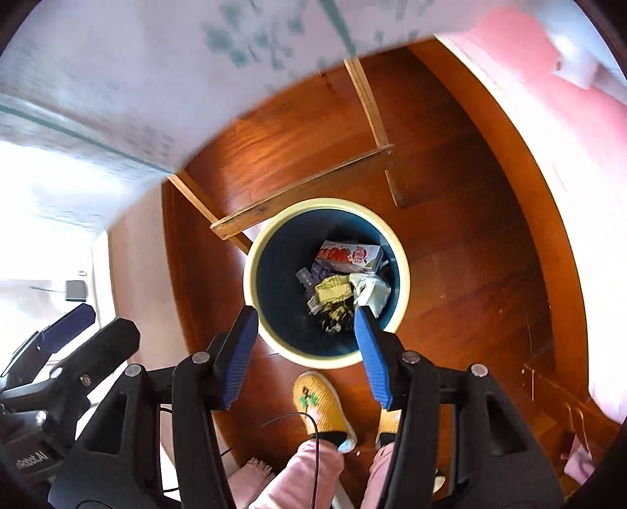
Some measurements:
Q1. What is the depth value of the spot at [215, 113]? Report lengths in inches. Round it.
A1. 3

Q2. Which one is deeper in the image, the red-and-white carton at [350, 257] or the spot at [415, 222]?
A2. spot at [415, 222]

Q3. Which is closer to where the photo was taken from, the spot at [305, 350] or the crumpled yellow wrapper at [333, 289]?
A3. spot at [305, 350]

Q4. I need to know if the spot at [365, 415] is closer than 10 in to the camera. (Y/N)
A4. N.

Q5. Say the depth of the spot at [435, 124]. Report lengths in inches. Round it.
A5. 21

